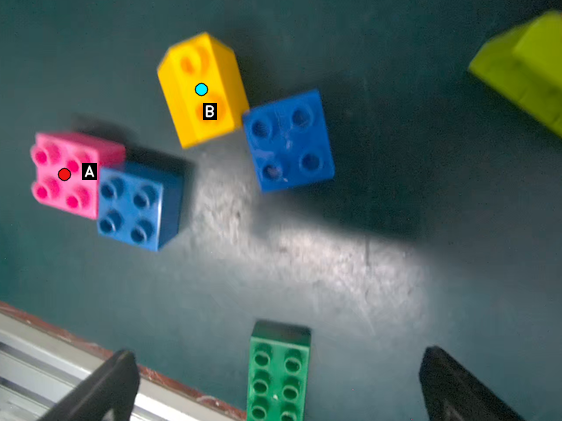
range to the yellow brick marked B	11.0 cm
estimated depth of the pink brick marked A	13.8 cm
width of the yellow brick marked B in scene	3.3 cm
